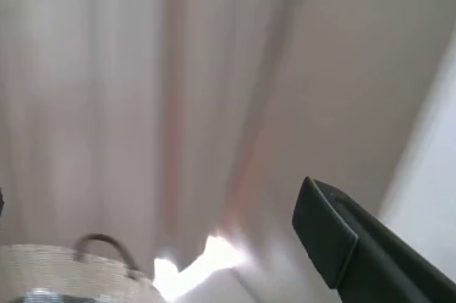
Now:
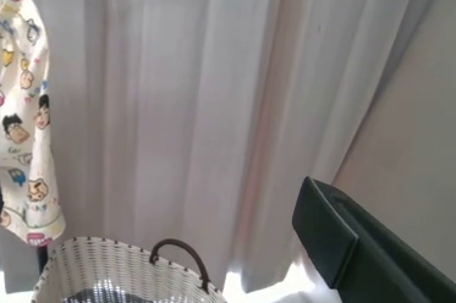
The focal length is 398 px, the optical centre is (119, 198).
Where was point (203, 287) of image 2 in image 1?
[130, 276]
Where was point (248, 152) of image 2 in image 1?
[156, 136]
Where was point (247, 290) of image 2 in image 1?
[179, 269]
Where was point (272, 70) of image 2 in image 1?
[166, 55]
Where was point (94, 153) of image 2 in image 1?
[4, 157]
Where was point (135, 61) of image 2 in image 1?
[31, 59]
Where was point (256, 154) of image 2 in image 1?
[164, 138]
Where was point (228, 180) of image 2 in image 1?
[141, 166]
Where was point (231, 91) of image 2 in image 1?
[131, 79]
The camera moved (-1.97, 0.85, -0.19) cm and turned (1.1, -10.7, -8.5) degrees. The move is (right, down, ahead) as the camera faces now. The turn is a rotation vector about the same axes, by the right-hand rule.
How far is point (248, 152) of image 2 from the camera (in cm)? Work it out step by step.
Match in image 1: (156, 136)
Lens distortion: small
Without the rotation = (156, 136) rotated by (-1.1, 10.7, 8.5) degrees = (241, 154)
Parallax in x = 241 - 248 = -7 px, too small to triangulate
Estimated depth ~ 110.8 cm
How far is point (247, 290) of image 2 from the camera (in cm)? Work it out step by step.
Match in image 1: (179, 269)
Lens distortion: small
Without the rotation = (179, 269) rotated by (-1.1, 10.7, 8.5) degrees = (246, 294)
Parallax in y = 294 - 290 = 4 px, too small to triangulate
Estimated depth ~ 139.1 cm
